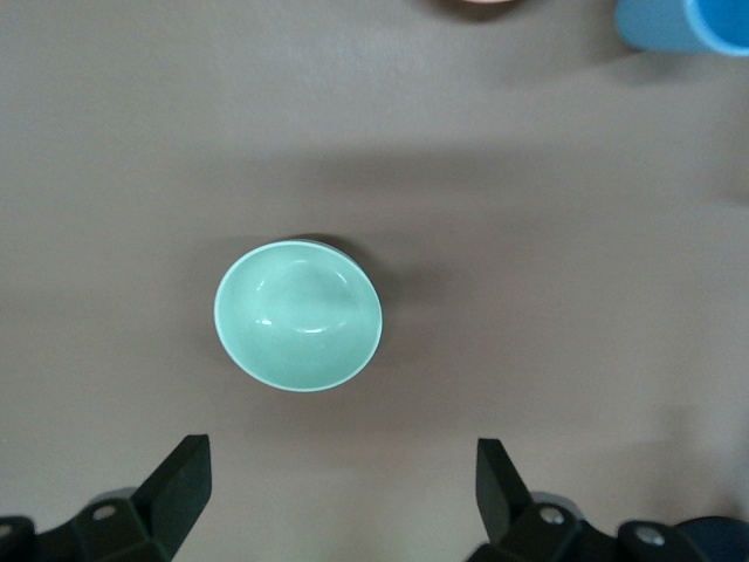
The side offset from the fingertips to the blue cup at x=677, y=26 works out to one hundred eighty-six millimetres right.
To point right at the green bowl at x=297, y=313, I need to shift fifty-nine millimetres left and three millimetres up.
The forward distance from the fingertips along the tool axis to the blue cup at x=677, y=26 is one hundred eighteen millimetres.
